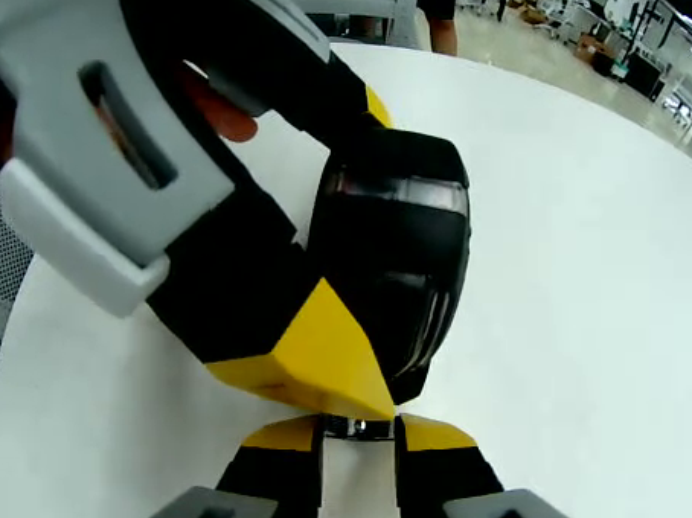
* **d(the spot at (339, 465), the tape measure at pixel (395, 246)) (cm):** 9.7
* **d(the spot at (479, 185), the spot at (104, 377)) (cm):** 25.6
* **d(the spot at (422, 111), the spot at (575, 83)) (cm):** 330.4
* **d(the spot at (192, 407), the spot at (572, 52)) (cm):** 495.9
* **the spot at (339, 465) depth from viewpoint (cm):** 11.4
